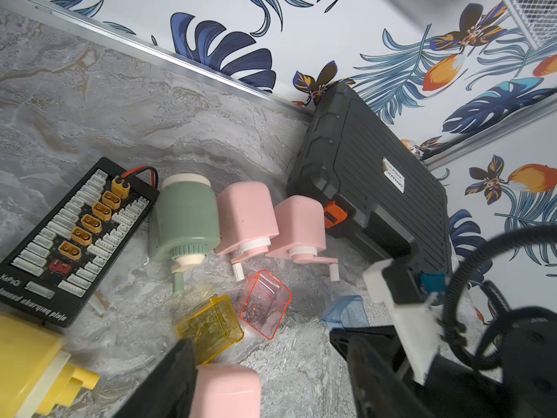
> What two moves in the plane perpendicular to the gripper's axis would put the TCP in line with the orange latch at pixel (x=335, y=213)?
Right: 9.4 cm and down: 8.9 cm
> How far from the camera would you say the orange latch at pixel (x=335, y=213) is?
About 38.2 cm
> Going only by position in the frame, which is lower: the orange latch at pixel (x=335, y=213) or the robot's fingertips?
The robot's fingertips
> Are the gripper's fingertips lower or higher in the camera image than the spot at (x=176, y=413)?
Higher
